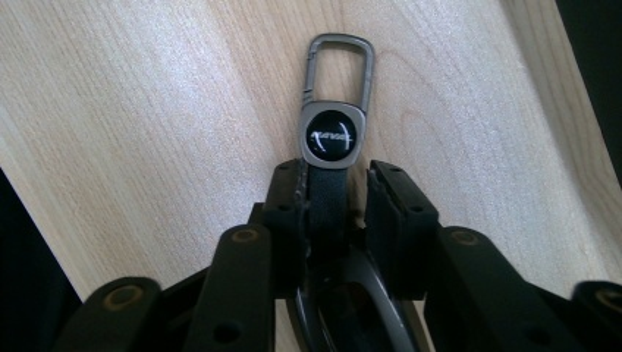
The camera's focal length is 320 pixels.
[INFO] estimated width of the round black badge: 1.3 cm
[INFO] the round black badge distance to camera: 8.6 cm
